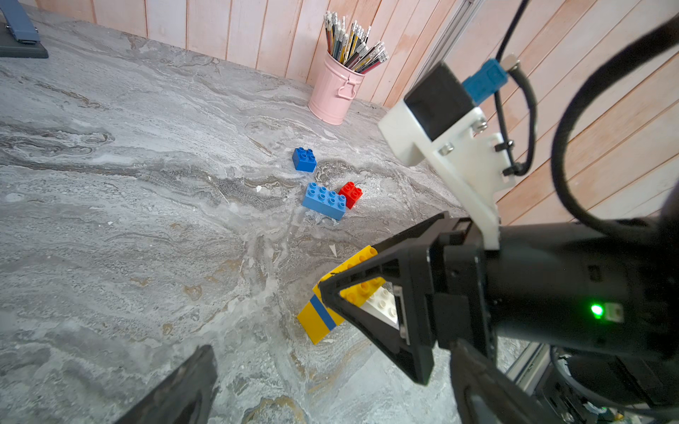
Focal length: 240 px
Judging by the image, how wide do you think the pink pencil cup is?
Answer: ~8.4 cm
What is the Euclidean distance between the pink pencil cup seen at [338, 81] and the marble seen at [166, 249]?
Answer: ~41.6 cm
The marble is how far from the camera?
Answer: ~22.9 cm
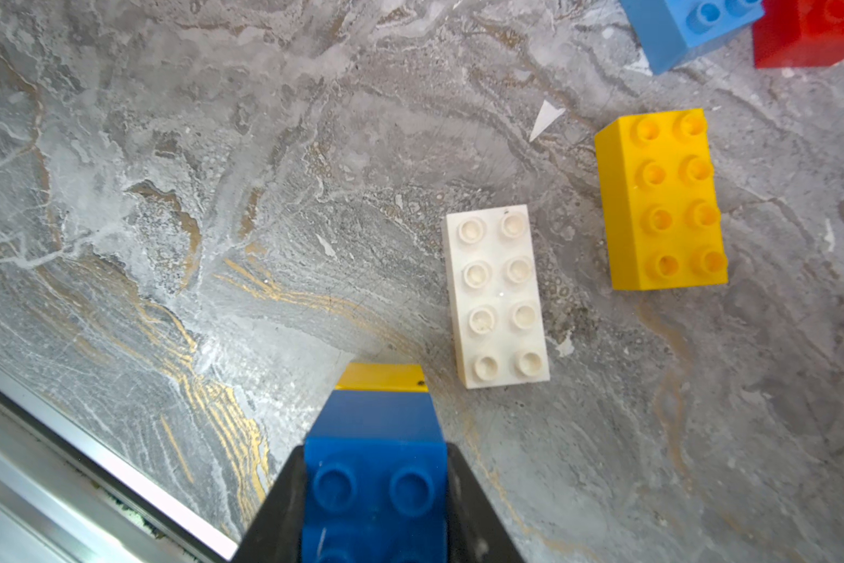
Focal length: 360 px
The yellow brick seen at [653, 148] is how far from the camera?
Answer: ~14.3 cm
